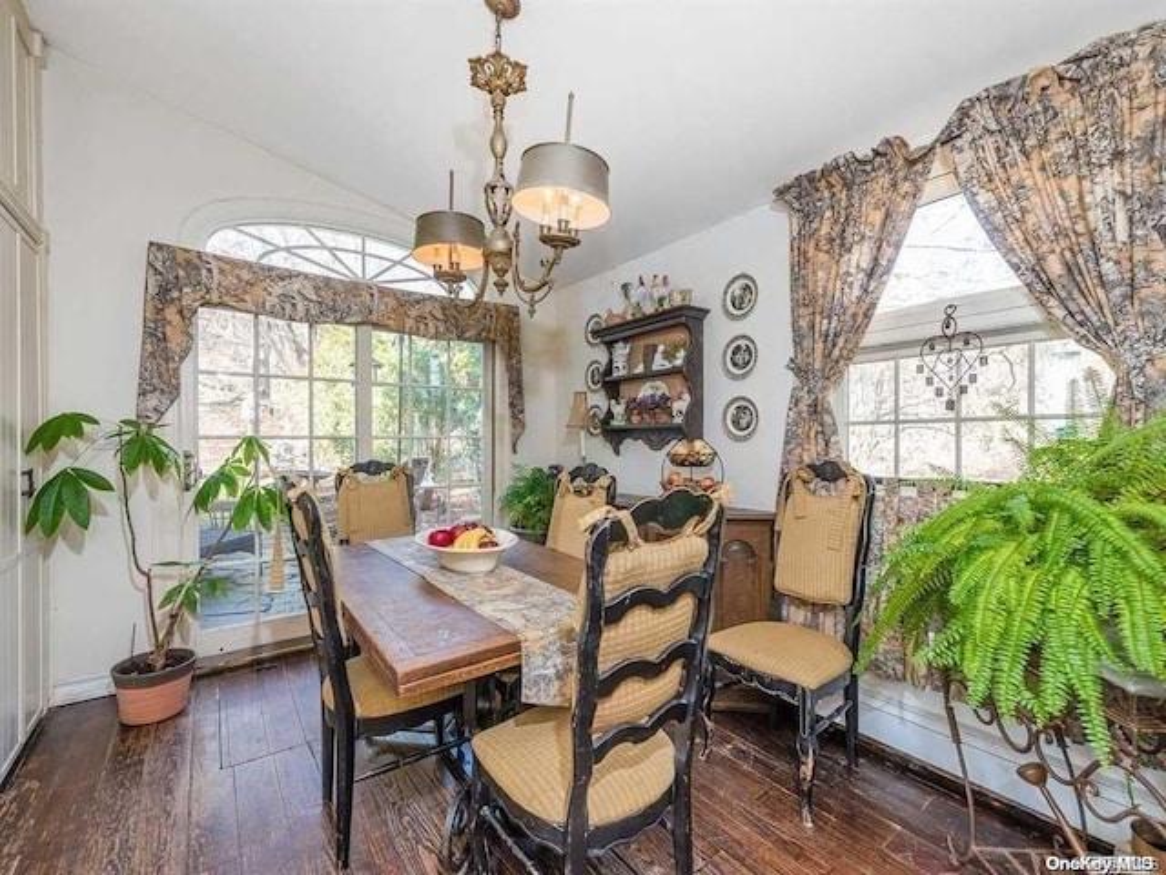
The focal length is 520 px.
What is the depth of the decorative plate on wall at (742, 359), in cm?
292.6
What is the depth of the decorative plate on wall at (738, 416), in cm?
292.6
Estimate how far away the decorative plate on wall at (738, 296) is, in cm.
293.2
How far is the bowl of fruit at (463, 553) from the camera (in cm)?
197.9
